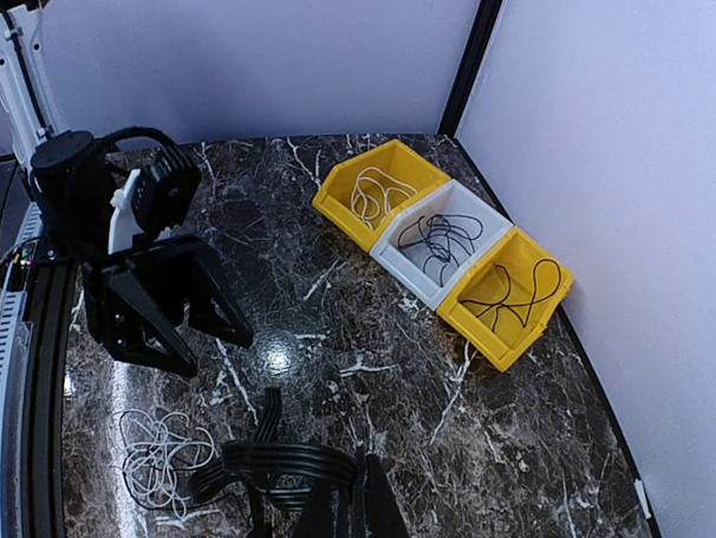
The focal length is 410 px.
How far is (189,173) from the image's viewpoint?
0.231 m

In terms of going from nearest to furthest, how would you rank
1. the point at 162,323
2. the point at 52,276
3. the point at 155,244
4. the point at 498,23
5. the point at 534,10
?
the point at 162,323 → the point at 155,244 → the point at 52,276 → the point at 534,10 → the point at 498,23

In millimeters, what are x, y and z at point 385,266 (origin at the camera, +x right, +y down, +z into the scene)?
(38, -3, 548)

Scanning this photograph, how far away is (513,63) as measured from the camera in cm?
64.8

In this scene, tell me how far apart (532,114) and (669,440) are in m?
0.563

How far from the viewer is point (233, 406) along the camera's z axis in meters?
0.422

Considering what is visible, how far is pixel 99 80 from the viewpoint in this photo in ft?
1.865

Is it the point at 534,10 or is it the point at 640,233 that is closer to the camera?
the point at 640,233

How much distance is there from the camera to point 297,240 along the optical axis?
58.5 cm

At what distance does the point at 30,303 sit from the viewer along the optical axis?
43.3cm

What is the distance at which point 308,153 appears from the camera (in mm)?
718

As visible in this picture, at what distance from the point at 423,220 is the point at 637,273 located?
323 millimetres

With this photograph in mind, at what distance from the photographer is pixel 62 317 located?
0.434 metres

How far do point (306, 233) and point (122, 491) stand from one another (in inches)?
16.76

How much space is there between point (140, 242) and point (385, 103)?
668mm

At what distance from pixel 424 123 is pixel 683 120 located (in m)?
0.587

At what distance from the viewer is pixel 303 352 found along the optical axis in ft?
1.572

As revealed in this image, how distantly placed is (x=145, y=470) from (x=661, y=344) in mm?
647

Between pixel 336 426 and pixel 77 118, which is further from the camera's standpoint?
pixel 77 118

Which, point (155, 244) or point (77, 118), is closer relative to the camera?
point (155, 244)

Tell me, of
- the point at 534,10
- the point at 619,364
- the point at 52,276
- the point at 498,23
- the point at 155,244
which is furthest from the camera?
the point at 498,23

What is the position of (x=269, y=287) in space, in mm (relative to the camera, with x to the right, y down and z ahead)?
(-116, 25, 527)

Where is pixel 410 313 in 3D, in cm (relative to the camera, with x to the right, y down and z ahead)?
(7.1, 6.0, 54.0)
